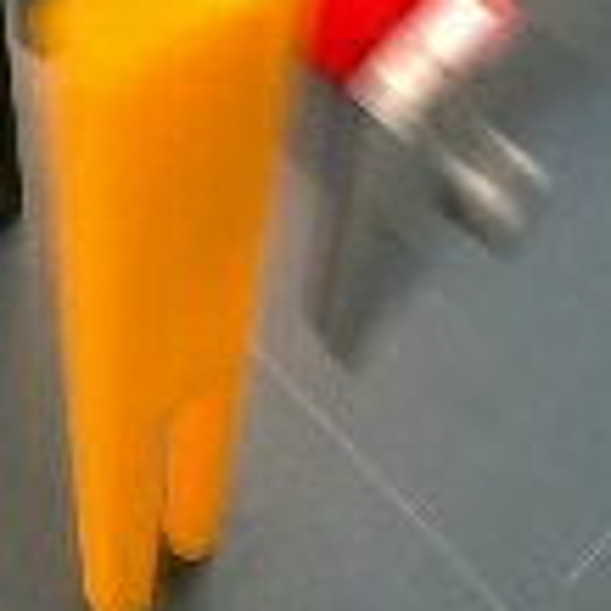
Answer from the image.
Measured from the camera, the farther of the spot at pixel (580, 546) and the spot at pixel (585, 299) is the spot at pixel (585, 299).
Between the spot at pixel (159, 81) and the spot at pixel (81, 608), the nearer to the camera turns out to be the spot at pixel (159, 81).
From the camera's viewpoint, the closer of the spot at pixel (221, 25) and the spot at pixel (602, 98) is the spot at pixel (221, 25).
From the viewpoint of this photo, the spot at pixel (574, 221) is 32 centimetres away.
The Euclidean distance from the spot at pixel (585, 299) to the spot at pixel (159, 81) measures 22 centimetres.
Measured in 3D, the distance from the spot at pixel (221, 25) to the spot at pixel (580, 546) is 19 centimetres.
